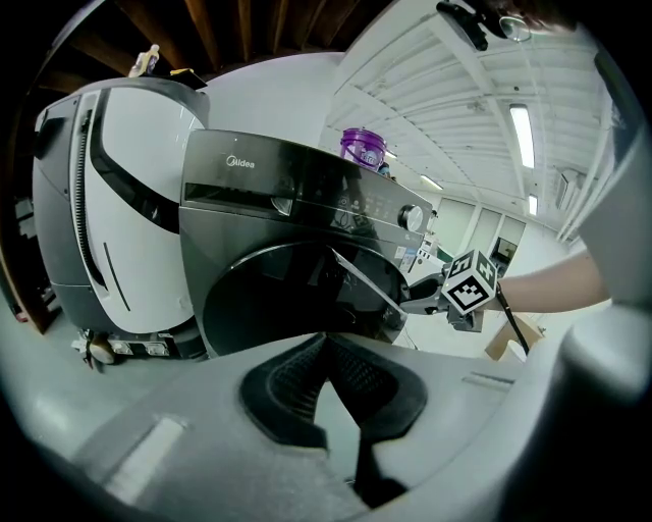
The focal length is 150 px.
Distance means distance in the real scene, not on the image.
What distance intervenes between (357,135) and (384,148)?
0.104m

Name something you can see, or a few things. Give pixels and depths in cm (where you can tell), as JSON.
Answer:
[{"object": "round door", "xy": [285, 297], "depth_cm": 28.6}, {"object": "white machine", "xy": [111, 203]}, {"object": "dark washing machine", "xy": [305, 203], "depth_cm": 25.5}, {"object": "purple jar", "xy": [362, 147], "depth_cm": 42.3}]

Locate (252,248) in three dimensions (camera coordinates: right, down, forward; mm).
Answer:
(-130, -19, 262)

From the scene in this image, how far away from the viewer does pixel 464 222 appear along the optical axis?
398.7cm

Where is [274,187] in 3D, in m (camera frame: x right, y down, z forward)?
(-0.081, -0.116, 0.230)

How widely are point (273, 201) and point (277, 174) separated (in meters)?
0.043

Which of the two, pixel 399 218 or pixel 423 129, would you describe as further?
pixel 423 129

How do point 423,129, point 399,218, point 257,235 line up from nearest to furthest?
point 257,235 → point 399,218 → point 423,129

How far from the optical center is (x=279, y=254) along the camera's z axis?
0.824 feet

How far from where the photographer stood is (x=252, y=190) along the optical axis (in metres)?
0.223

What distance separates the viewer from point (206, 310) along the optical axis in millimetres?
252

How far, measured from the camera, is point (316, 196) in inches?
10.03

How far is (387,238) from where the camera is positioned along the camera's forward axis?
34.8 centimetres

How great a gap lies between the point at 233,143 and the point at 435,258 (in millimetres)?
3294

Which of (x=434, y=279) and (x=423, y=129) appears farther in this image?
(x=423, y=129)

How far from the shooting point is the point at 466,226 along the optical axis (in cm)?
391.6

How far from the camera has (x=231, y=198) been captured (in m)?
0.219

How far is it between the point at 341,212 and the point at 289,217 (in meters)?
0.096
